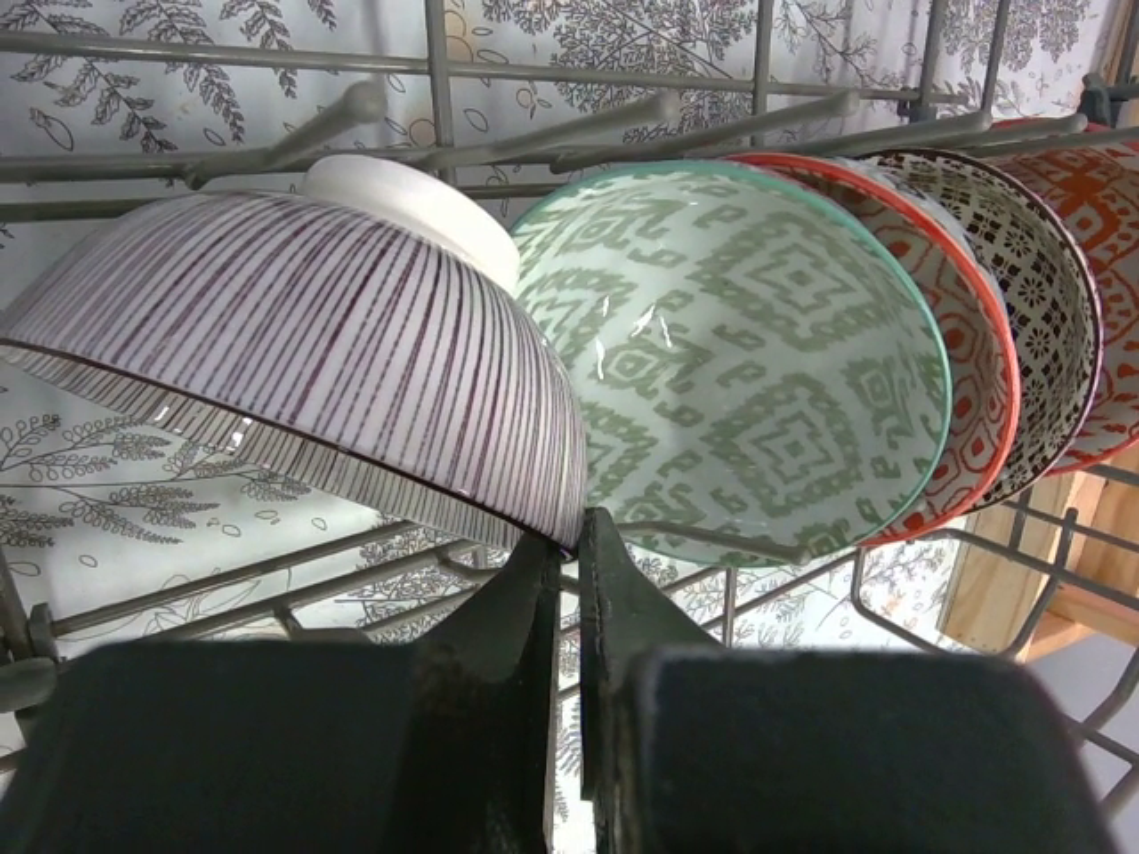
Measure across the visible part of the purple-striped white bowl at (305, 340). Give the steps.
Real span ≈ 8.9 cm
Edges: (75, 247), (584, 446)
Span in pixels = √((584 - 75)² + (446 - 247)²) = 547 px
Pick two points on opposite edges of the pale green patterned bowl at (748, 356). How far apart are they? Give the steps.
Real span ≈ 10.7 cm
Edges: (679, 163), (811, 558)
Span in pixels = √((811 - 679)² + (558 - 163)²) = 416 px
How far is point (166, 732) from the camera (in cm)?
3.2
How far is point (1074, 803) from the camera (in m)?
0.03
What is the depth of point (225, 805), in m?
0.03
